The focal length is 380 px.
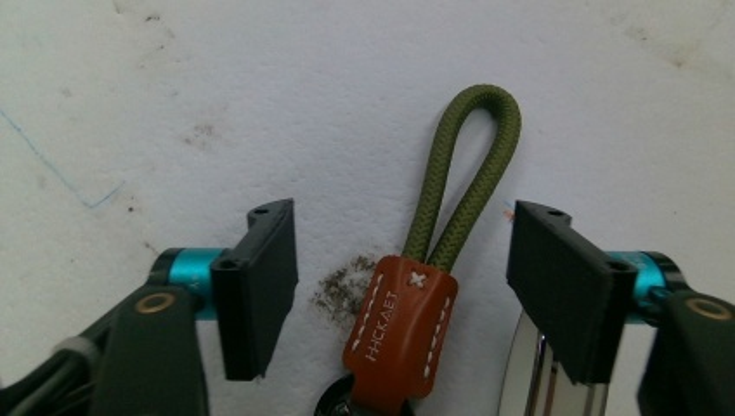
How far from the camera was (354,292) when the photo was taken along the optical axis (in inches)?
4.44

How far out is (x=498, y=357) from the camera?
108mm

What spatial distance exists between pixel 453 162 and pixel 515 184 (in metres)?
0.02

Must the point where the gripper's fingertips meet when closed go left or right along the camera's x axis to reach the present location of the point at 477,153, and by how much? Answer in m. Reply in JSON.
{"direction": "right", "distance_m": 0.027}

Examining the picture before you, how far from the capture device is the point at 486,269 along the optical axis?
115 mm

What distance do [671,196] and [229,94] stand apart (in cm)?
15.3

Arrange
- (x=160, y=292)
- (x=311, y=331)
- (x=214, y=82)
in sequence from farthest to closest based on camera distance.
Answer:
(x=214, y=82), (x=311, y=331), (x=160, y=292)

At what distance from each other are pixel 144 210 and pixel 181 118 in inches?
1.33

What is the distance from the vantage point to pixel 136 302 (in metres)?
0.06

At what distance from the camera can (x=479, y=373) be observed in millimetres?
107

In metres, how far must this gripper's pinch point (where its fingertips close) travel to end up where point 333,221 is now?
0.02

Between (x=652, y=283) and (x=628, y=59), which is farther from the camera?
(x=628, y=59)

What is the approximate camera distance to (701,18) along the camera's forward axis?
0.468ft

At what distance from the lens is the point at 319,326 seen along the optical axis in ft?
0.36

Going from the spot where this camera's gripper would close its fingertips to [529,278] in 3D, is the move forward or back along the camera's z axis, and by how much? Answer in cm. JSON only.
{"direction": "back", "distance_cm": 2.9}

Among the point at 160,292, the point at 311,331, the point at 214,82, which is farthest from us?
the point at 214,82

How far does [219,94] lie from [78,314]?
8.2 cm

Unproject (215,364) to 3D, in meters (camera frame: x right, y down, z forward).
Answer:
(-0.041, 0.042, 0.100)

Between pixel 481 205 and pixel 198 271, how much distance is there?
8.0cm

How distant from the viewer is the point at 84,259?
0.378 feet

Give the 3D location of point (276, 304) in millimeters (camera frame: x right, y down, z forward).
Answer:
(-20, 21, 81)

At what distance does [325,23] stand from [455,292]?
10.8cm

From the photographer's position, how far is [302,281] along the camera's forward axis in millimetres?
114

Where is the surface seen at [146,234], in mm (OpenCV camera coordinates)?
(-69, 8, 118)

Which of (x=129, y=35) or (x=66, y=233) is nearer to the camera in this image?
(x=66, y=233)

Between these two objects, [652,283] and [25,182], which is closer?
[652,283]

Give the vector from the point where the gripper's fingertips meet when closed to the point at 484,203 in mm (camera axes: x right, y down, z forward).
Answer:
(26, -9, 2)
